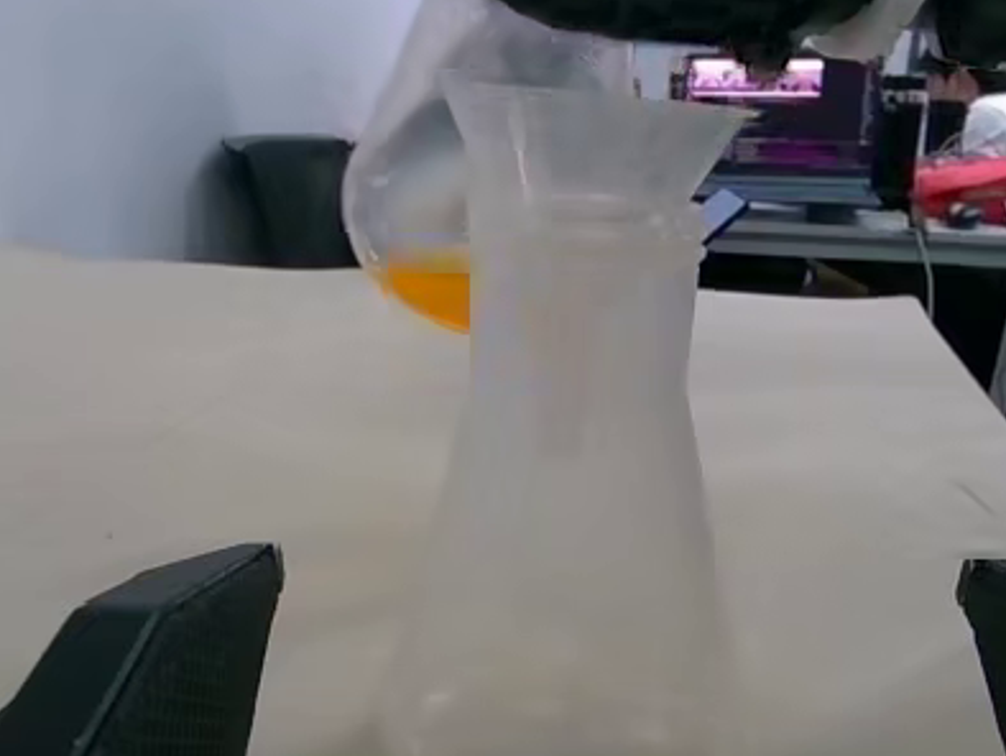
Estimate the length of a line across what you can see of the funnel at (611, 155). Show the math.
True size ≈ 4.1 cm
Opposite edges: (464, 137), (709, 167)
Size in pixels = sqrt((709 - 464)^2 + (167 - 137)^2) = 247 px
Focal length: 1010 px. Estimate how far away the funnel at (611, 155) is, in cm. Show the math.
Distance = focal length * true size / size in pixels = 1010 * 4.1 / 247 = 16.8 cm
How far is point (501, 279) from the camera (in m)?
0.177
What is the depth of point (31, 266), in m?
0.780
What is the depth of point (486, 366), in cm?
18.8
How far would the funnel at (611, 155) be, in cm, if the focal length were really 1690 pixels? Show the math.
Distance = focal length * true size / size in pixels = 1690 * 4.1 / 247 = 28.1 cm
